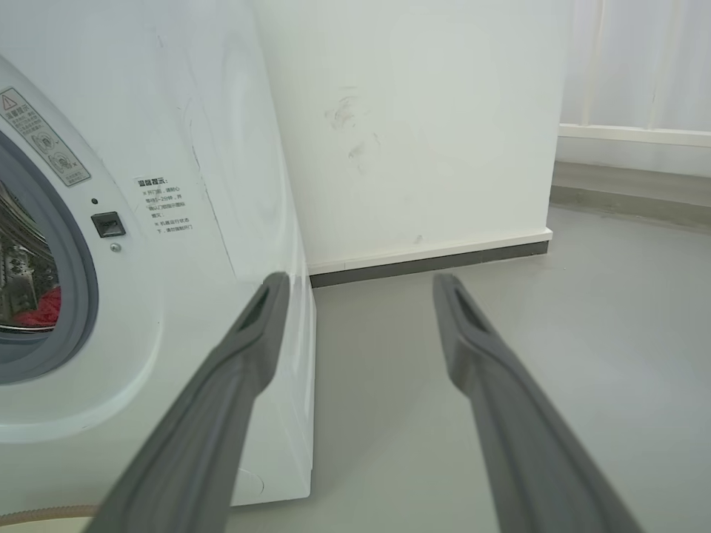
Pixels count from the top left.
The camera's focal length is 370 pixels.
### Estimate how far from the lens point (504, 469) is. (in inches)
2.6 in

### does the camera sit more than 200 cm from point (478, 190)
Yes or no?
no

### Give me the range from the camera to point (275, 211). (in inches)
23.7 in

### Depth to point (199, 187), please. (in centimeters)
29.5 cm

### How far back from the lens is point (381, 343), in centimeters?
85.4 cm

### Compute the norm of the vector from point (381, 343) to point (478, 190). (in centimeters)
47.2 cm

